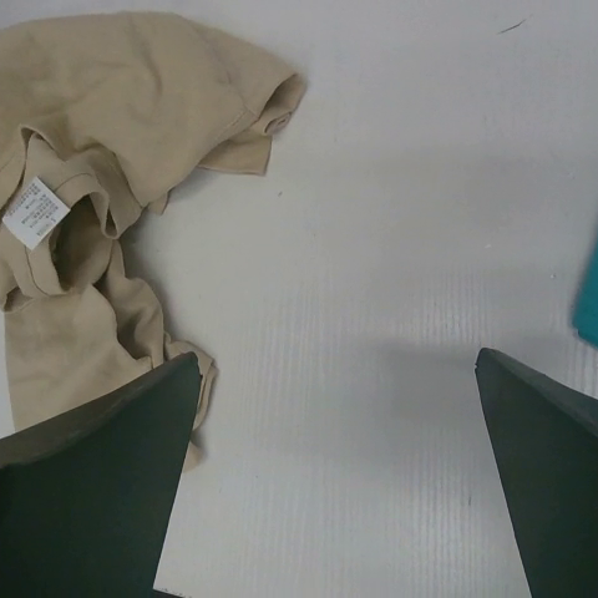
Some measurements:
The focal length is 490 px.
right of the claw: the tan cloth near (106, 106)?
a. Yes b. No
b
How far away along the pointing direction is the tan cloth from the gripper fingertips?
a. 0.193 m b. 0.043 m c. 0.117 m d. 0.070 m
a
